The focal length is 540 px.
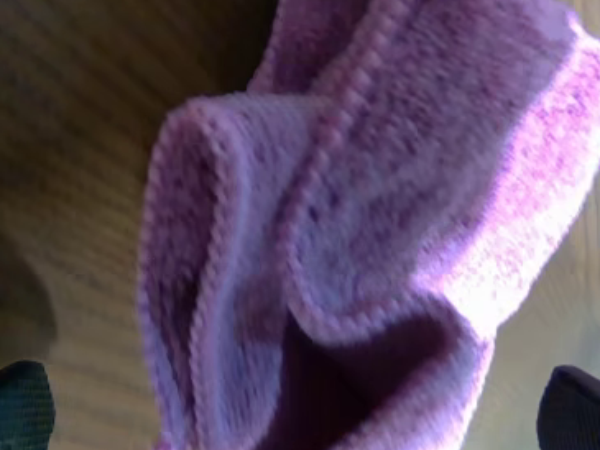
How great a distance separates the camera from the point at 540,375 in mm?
383

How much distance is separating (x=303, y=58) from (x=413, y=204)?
3.8 cm

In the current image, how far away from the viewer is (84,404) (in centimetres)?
12.0

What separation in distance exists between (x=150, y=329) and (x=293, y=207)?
0.084 ft

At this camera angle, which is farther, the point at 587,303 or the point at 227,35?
the point at 587,303

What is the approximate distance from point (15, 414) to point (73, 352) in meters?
0.027

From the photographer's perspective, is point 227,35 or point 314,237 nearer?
point 314,237

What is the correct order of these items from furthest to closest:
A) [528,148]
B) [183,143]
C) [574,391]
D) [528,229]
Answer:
[528,229], [528,148], [574,391], [183,143]

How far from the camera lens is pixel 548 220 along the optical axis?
154mm

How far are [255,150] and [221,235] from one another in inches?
0.44

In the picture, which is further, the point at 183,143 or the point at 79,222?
the point at 79,222

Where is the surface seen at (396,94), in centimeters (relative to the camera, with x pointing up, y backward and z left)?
(1.8, -7.3, -1.3)

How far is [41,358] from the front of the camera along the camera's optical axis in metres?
0.107

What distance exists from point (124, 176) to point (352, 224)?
0.049 meters

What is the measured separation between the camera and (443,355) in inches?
3.35

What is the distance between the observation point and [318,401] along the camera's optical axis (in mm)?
94

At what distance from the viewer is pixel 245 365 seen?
0.081m

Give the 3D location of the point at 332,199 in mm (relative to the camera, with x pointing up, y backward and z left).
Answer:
(4, -76, -5)

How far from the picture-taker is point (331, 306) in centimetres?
7.9

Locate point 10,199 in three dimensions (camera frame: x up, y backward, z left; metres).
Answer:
(0.004, -0.090, 0.050)

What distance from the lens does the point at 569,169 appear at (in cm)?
14.5

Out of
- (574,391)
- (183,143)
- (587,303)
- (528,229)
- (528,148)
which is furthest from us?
(587,303)

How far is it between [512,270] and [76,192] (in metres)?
0.120
